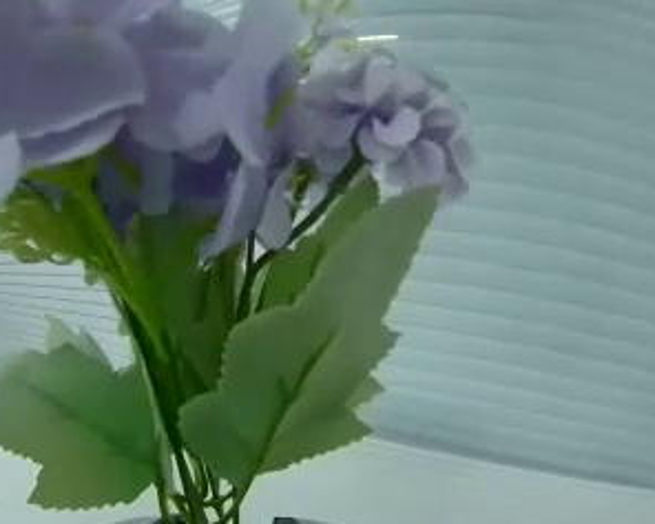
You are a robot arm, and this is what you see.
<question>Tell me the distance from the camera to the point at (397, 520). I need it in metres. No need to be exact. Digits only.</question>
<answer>0.23</answer>
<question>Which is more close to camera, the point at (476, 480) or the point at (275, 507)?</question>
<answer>point at (275, 507)</answer>
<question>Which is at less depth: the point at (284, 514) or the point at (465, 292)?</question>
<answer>point at (284, 514)</answer>
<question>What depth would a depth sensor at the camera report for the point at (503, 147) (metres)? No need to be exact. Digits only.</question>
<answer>0.27</answer>
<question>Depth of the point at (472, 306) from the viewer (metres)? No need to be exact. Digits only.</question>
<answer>0.30</answer>
